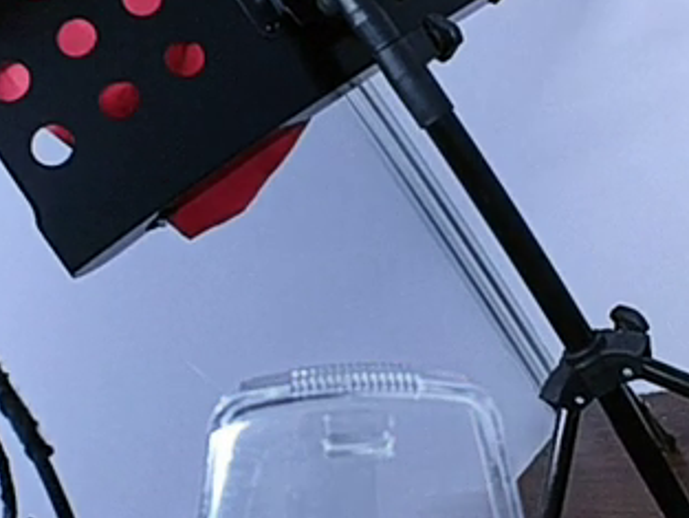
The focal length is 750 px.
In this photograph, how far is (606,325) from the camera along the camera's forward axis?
2.668ft

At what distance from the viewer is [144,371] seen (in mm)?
713

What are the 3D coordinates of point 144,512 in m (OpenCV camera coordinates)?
(-0.195, 0.244, 0.679)

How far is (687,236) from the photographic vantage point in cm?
67.4

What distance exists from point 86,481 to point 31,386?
10.4 centimetres

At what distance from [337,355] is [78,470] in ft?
1.01

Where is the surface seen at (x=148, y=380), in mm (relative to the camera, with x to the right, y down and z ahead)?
(-193, 118, 713)

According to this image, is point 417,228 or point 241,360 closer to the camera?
point 241,360

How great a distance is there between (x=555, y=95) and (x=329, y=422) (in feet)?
2.23

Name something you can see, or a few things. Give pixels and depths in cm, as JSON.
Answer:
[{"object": "red sheet", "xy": [232, 186], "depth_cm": 43.5}]

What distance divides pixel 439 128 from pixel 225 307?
1.425 ft

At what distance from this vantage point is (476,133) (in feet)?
2.67

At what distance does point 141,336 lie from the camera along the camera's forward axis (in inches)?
28.41

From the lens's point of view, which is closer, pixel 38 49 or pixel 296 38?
pixel 38 49

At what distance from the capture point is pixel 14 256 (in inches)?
26.61

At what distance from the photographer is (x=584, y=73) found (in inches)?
26.39

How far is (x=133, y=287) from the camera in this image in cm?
72.8

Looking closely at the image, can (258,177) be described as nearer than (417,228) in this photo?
Yes
